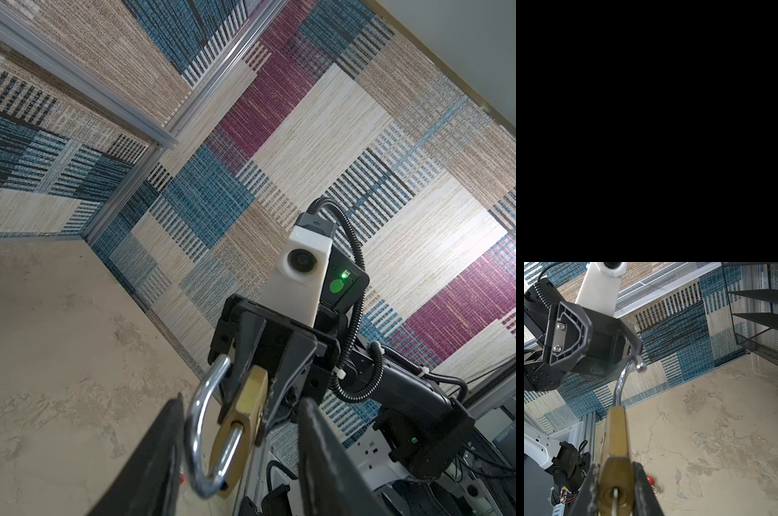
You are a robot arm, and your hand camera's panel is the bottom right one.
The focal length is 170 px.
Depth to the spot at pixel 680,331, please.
0.697 meters
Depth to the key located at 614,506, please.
0.068 meters
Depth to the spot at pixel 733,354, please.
0.810 meters
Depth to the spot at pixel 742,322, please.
0.737 meters
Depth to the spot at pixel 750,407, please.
0.560 meters
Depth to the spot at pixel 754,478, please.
0.428 meters
